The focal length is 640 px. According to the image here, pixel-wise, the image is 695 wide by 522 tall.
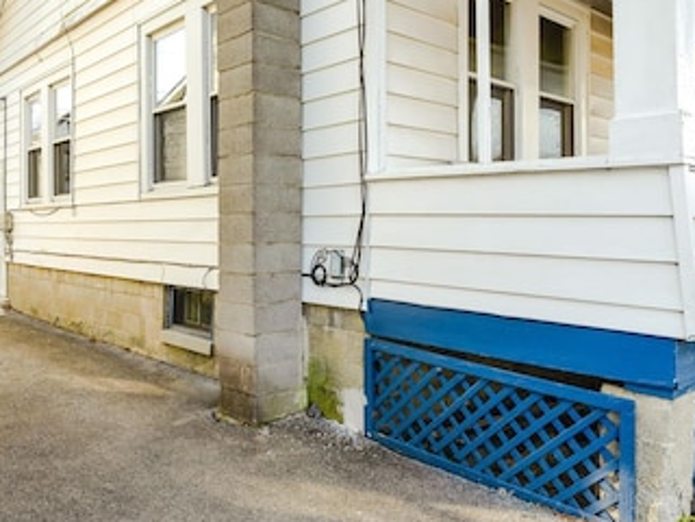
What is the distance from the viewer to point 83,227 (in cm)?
718

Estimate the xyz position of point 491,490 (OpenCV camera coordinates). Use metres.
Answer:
(0.72, 1.16, 3.39)

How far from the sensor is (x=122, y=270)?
642 cm

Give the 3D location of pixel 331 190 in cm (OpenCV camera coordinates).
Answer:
(-12, -47, 419)

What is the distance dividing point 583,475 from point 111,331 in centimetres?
508

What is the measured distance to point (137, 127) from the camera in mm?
6100

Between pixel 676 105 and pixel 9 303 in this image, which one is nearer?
pixel 676 105

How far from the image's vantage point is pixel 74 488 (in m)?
3.28

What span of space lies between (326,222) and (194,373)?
216 centimetres

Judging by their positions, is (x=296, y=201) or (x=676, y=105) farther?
(x=296, y=201)

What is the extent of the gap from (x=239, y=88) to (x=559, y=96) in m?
3.28

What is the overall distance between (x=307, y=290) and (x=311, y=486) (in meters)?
1.37

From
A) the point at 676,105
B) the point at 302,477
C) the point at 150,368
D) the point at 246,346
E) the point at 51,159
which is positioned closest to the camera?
the point at 676,105

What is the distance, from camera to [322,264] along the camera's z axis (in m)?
4.24

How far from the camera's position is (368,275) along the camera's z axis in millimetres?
4003

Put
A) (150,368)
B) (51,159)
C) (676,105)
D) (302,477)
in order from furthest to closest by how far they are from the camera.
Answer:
(51,159), (150,368), (302,477), (676,105)

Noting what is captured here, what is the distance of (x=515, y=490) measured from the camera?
3312 millimetres

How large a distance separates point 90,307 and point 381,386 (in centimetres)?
440

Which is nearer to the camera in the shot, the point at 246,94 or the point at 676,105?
the point at 676,105

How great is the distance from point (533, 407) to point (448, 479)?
60 cm

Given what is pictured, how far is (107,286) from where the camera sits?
678 centimetres

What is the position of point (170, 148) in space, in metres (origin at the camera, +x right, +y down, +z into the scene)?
(-1.69, -1.06, 5.89)

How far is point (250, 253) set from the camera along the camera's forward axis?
13.5ft
